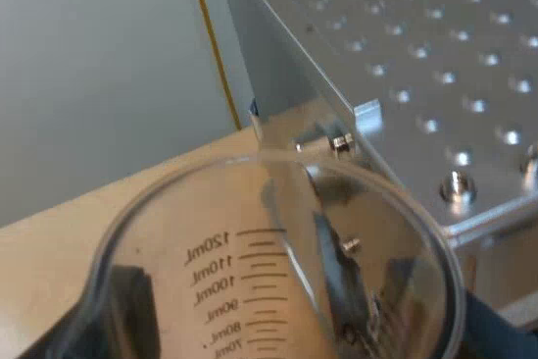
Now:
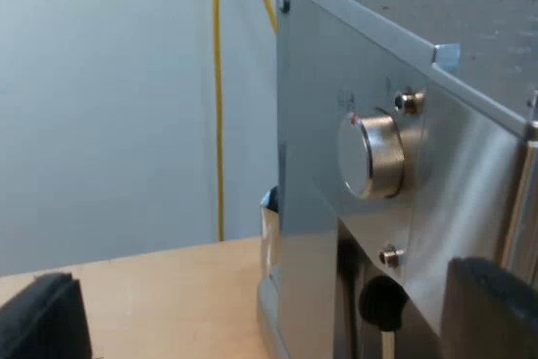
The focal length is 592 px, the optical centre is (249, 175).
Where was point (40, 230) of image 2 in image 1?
[58, 125]
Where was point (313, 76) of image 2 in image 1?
[261, 49]
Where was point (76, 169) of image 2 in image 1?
[71, 61]
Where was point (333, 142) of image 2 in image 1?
[293, 124]
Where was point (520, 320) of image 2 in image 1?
on the gripper
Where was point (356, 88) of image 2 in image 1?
[299, 93]
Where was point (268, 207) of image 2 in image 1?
[259, 111]
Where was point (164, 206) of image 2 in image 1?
[167, 74]
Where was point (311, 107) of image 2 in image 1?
[267, 76]
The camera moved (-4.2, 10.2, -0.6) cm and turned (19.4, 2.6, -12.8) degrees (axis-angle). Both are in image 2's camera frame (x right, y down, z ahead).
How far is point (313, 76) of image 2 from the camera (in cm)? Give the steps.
In image 1: (261, 49)
Lens distortion: small
With the camera's turn undone = (261, 49) rotated by (-19.4, -2.6, 12.8) degrees = (239, 253)
Parallax in y = 253 - 76 = 177 px
Pixels from centre = 253 - 175 = 78 px
Depth = (focal length * move down - pixels from centre * move ahead) / parallax = (592 * 10.2 - 78 * (-0.6)) / 177 = (6038.4 - (-46.8)) / 177 = 6085.2 / 177 = 34.4 cm
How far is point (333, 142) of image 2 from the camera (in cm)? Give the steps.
In image 1: (293, 124)
Lens distortion: small
With the camera's turn undone = (293, 124) rotated by (-19.4, -2.6, 12.8) degrees = (255, 335)
Parallax in y = 335 - 142 = 193 px
Pixels from centre = 335 - 175 = 160 px
Depth = (focal length * move down - pixels from centre * move ahead) / parallax = (592 * 10.2 - 160 * (-0.6)) / 193 = (6038.4 - (-96)) / 193 = 6134.4 / 193 = 31.8 cm
